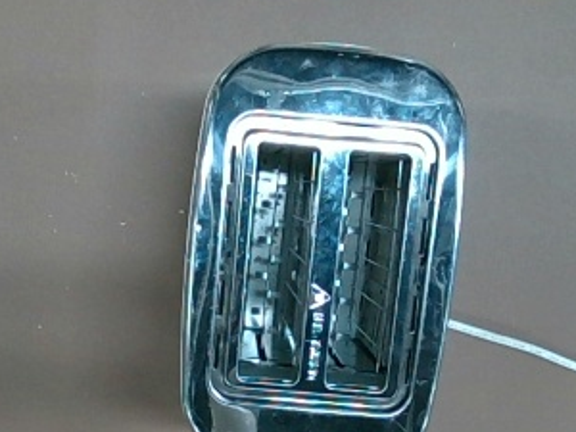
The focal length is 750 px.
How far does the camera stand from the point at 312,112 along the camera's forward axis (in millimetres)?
420

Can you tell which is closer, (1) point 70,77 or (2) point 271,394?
(2) point 271,394

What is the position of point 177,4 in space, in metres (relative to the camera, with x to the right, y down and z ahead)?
(-0.087, -0.164, 0.593)

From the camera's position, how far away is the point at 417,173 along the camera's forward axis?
437mm

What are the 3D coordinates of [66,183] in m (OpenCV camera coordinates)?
(-0.179, -0.026, 0.592)

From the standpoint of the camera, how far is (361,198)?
1.754 feet

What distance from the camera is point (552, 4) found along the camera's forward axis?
24.19 inches

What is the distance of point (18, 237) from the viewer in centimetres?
59.0

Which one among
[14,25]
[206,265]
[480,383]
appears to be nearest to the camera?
[206,265]

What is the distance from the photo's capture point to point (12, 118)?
23.07 inches

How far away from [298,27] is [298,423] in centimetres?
31.8

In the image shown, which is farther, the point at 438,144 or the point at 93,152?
the point at 93,152

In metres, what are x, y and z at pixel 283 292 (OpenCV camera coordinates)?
(-0.004, 0.057, 0.546)

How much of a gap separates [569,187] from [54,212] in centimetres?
41.6

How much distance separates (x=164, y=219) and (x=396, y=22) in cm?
24.0

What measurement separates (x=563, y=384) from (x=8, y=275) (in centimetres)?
47.0

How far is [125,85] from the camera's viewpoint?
23.31 inches

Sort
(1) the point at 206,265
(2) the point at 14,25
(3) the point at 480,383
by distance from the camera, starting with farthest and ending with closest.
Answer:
(3) the point at 480,383
(2) the point at 14,25
(1) the point at 206,265

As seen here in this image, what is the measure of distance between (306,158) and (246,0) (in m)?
0.18

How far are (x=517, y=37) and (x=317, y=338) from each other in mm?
323

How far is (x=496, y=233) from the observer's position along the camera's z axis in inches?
24.37

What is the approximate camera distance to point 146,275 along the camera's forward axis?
600 millimetres

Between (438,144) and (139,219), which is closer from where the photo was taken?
(438,144)
